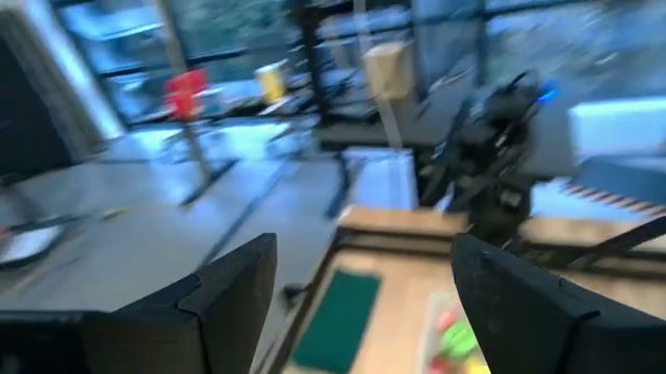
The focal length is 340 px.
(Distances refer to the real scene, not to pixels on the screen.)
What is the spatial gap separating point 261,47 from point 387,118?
2.26 m

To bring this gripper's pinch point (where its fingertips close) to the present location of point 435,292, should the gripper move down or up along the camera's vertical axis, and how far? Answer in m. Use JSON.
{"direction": "down", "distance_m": 0.170}

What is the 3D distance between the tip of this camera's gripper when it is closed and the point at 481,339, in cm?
4.1

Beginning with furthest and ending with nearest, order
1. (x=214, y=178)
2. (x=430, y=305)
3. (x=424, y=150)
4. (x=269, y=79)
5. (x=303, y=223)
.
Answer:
(x=214, y=178), (x=303, y=223), (x=269, y=79), (x=424, y=150), (x=430, y=305)

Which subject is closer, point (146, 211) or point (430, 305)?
point (430, 305)

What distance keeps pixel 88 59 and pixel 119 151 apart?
3.473 ft

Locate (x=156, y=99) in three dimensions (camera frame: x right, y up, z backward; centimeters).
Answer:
(-208.4, 106.2, -388.5)

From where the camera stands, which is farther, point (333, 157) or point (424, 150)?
point (333, 157)

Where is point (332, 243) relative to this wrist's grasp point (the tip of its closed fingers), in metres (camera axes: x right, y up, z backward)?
(-0.019, -0.116, -0.750)

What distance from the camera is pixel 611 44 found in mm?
2472

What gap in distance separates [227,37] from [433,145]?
3095 millimetres

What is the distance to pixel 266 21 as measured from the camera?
3212 mm

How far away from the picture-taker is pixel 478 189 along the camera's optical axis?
51.2 centimetres

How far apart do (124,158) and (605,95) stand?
16.030 ft

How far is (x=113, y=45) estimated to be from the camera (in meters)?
3.63

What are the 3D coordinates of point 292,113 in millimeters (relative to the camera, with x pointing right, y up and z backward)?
(-251, 447, -1962)

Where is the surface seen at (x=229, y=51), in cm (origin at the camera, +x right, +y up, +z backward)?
(-108.5, 141.8, -341.1)

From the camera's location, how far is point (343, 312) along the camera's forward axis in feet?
2.27

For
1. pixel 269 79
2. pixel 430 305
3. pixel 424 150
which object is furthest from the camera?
pixel 269 79

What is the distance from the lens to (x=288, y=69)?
246.0 cm

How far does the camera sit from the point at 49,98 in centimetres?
313.8

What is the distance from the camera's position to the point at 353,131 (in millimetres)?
1094

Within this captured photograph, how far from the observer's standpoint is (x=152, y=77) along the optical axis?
375.3 centimetres

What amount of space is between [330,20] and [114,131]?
4.16m

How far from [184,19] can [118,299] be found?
2.69 m

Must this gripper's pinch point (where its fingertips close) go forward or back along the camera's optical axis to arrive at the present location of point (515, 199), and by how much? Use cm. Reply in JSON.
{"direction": "forward", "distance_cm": 37.3}
